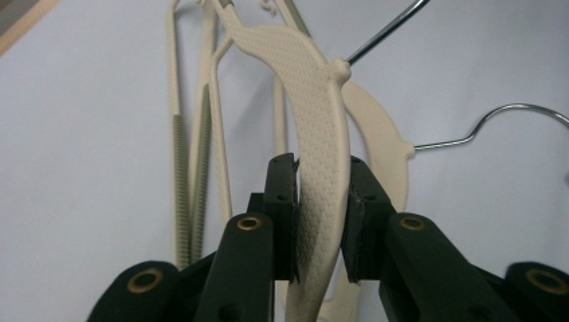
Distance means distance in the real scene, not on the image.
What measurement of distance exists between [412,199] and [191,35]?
0.21m

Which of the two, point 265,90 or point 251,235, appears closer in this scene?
point 251,235

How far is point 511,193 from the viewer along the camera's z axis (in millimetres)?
134

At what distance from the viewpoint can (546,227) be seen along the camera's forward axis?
126 millimetres

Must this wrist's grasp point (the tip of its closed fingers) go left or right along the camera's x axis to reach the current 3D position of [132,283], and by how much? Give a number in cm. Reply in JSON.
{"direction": "left", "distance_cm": 4.0}

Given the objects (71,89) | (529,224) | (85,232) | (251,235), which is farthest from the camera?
(71,89)

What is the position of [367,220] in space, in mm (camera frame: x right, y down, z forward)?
(21, 15, 72)

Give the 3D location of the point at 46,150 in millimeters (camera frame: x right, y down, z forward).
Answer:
(-184, -7, 223)

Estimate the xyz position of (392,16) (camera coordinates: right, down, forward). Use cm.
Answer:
(7.5, -9.9, 19.9)

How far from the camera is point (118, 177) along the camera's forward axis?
0.636ft

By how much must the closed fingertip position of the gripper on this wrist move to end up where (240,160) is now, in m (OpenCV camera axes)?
(-0.037, -0.007, 0.065)

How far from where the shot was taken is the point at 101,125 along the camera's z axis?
0.22 m

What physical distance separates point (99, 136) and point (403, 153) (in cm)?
21.0

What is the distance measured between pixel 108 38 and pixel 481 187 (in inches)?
12.53

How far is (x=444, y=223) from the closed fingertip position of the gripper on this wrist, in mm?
73

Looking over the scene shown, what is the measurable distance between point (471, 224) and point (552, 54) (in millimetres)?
111

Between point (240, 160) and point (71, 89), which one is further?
point (71, 89)

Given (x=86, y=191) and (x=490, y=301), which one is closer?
(x=490, y=301)

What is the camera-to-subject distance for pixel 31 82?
0.880 feet

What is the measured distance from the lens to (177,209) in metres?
0.17

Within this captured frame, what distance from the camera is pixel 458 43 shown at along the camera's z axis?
177 millimetres

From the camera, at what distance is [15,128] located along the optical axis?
24.4 centimetres

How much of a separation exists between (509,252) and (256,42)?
0.14 m

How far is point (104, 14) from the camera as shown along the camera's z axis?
29.1 cm

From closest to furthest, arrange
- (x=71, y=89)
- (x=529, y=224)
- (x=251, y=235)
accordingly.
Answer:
1. (x=251, y=235)
2. (x=529, y=224)
3. (x=71, y=89)

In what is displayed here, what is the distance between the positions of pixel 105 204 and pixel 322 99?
173 millimetres

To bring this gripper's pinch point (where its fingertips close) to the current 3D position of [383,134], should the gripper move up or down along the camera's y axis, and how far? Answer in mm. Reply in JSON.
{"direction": "up", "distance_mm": 21}
